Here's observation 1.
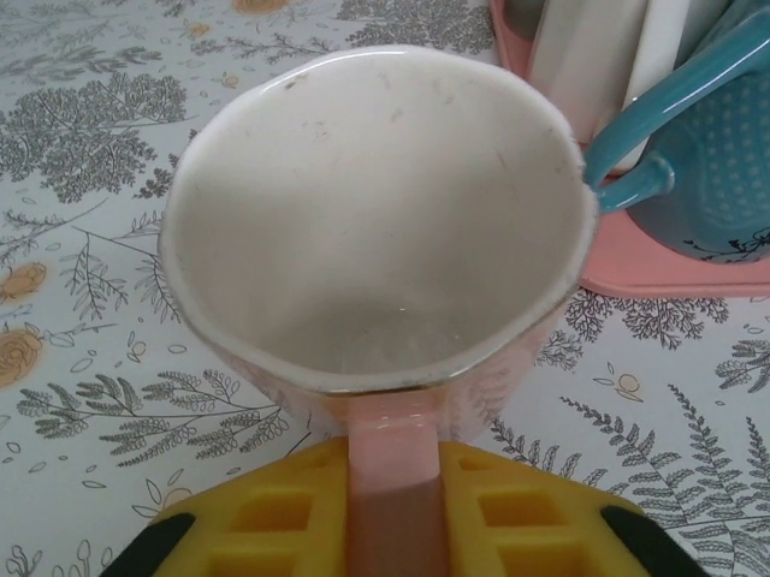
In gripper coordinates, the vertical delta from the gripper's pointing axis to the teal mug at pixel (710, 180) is 1.2 inches up.
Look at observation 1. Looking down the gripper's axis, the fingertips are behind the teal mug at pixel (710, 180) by 4.3 inches.
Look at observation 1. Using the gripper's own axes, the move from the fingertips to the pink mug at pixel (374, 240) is 0.2 inches left, 1.0 inches up and 2.4 inches forward.
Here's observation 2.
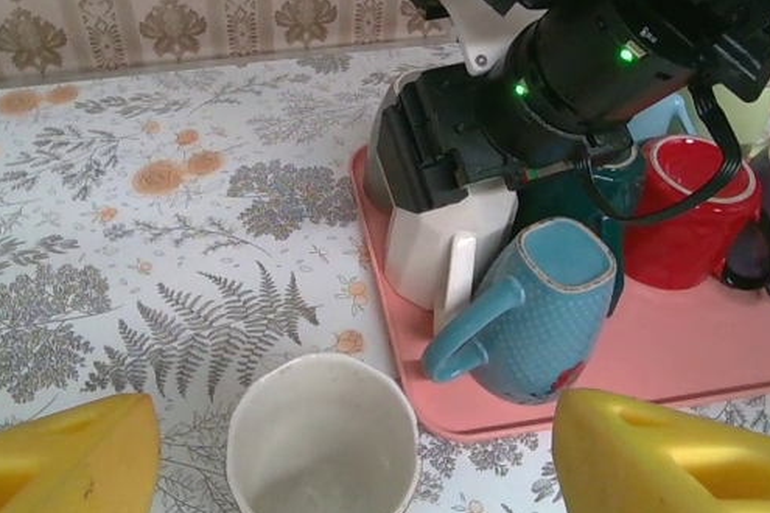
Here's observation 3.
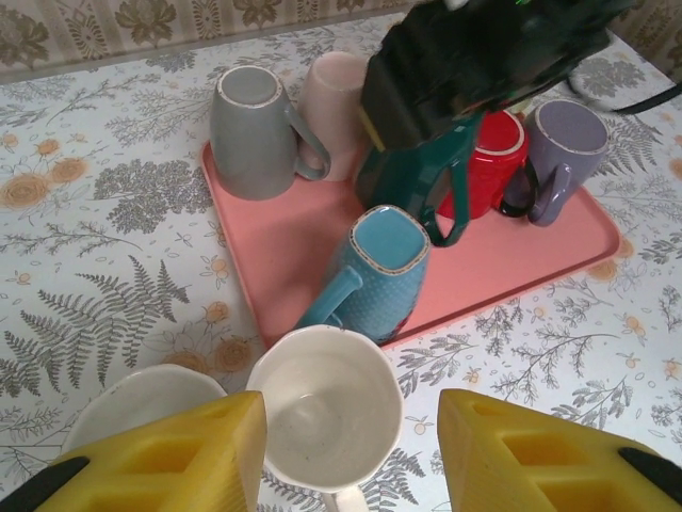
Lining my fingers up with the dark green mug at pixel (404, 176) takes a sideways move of 1.7 inches right.
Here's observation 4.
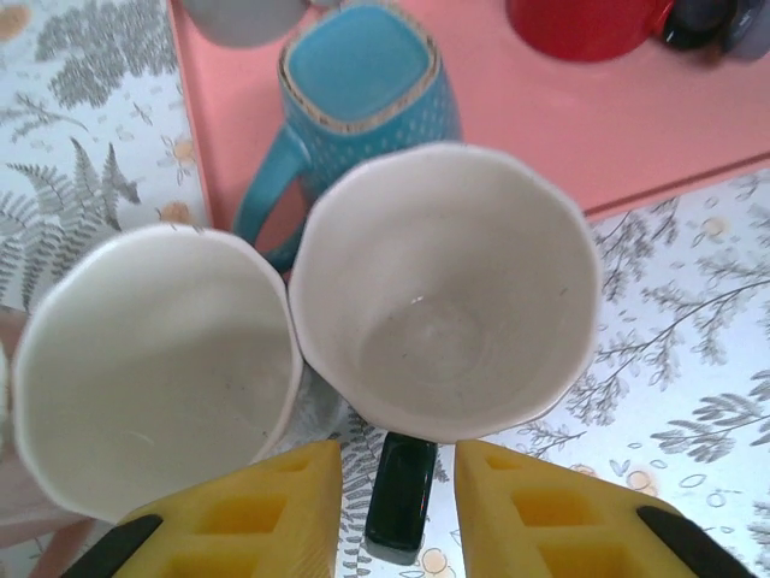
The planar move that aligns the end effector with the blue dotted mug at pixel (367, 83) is 0.4 inches left and 2.6 inches up.
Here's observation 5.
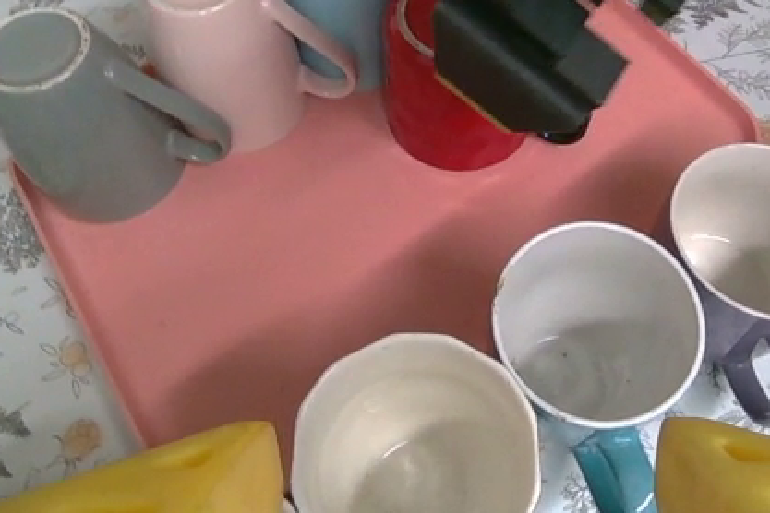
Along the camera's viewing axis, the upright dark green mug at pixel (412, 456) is 13.5 inches out.
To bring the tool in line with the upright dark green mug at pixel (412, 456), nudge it left.
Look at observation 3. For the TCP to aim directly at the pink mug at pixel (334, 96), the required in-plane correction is 0.5 inches left and 1.6 inches up.
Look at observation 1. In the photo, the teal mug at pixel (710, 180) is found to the right of the gripper.
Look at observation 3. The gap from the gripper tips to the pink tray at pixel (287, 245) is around 11.7 inches.
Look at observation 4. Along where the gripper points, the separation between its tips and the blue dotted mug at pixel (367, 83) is 3.9 inches.
